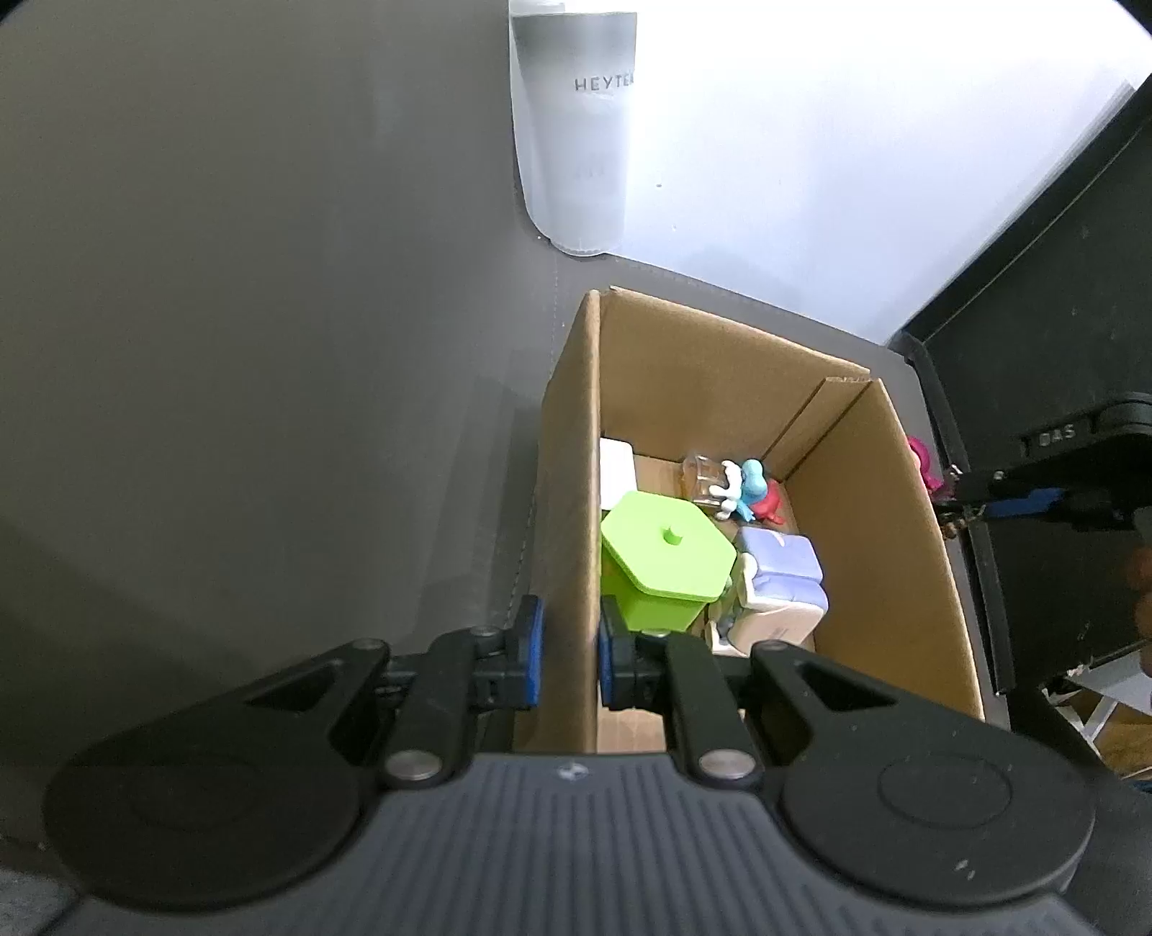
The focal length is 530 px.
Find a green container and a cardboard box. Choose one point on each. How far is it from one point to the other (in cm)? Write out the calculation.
Green container: at (666, 560), depth ≈ 19.3 cm
Cardboard box: at (657, 375), depth ≈ 24.7 cm
Gap across the image ≈ 7.8 cm
Depth gap = 24.7 - 19.3 = 5.4 cm
Total distance = sqrt(gap across the image^2 + depth gap^2) = sqrt(7.8^2 + 5.4^2) = 9.5 cm
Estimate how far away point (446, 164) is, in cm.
21.2
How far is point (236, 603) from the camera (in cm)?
11.3
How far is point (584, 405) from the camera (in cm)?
16.5
